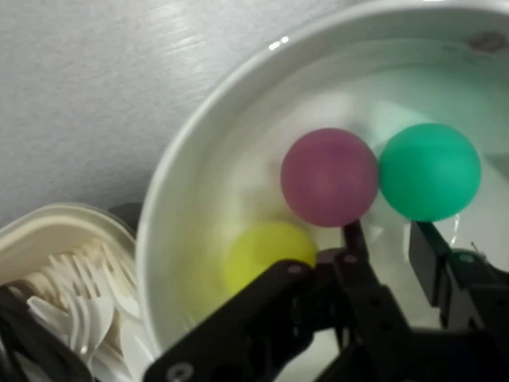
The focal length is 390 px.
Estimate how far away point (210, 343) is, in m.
0.090
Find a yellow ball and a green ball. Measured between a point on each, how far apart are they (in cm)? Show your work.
Yellow ball: at (269, 249), depth ≈ 15.6 cm
Green ball: at (429, 173), depth ≈ 14.4 cm
Offset in the image plane ≈ 6.8 cm
Depth offset = 15.6 - 14.4 = 1.2 cm
Distance = sqrt(offset in the image plane^2 + depth offset^2) = sqrt(6.8^2 + 1.2^2) = 6.9 cm
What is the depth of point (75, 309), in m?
0.199
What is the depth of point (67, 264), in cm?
19.1
